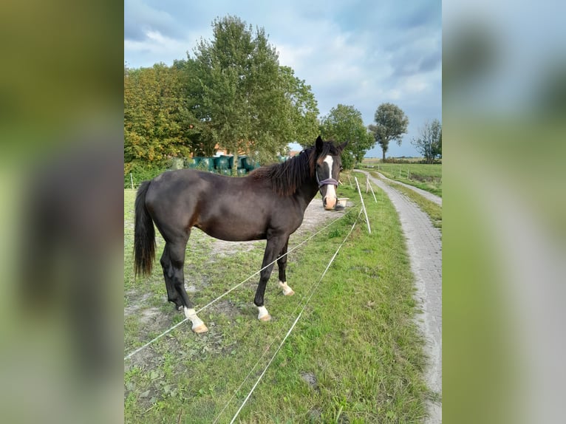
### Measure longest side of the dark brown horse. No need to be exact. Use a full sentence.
The longest side of the dark brown horse is approximately 2.5 meters.

